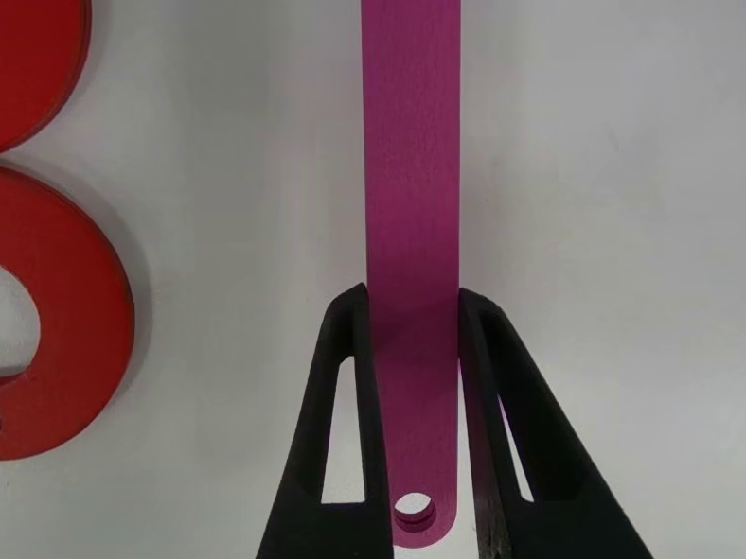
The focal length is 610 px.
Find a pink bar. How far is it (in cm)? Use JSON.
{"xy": [412, 124], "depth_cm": 11.1}
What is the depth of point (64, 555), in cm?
16.7
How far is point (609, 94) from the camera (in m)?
0.15
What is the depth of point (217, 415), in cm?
16.2
